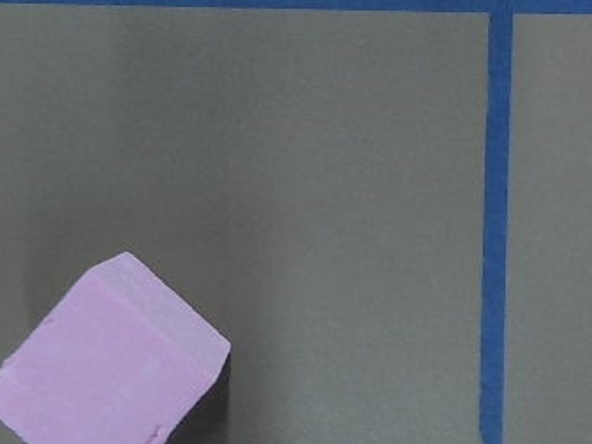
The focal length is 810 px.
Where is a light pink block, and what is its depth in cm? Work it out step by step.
Pixel: (120, 362)
Opposite edges: (45, 318), (170, 431)
Apparent size = sqrt((170 - 45)^2 + (431 - 318)^2) = 169 px
Real size ≈ 5.9 cm
Depth = focal length * real size / apparent size = 810 * 5.9 / 169 = 28.3 cm
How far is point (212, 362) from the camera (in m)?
0.300
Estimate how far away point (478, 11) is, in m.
0.339
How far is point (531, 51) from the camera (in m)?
0.338
